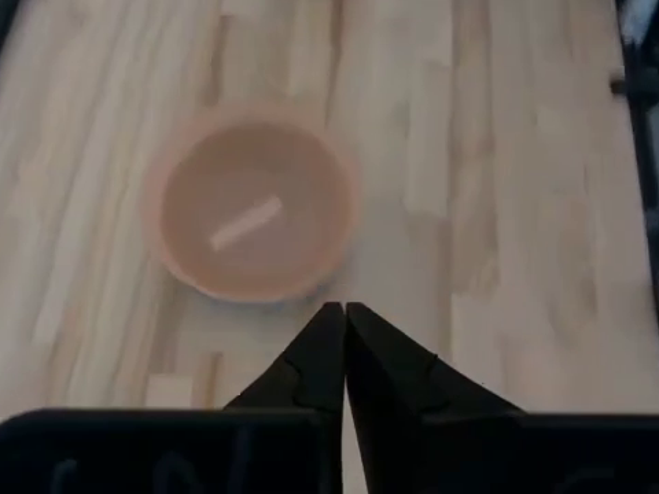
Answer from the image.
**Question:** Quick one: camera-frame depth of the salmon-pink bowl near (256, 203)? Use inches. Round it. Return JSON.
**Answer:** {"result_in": 17}

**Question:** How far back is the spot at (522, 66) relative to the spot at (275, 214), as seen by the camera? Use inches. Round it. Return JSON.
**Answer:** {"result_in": 3}

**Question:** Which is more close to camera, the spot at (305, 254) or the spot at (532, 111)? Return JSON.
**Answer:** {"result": "spot at (305, 254)"}

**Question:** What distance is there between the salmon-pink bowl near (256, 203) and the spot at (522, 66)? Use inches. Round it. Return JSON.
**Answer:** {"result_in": 14}

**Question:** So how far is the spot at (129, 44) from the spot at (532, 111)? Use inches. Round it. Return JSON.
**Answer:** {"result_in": 18}

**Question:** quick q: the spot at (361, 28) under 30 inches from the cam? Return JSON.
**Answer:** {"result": true}

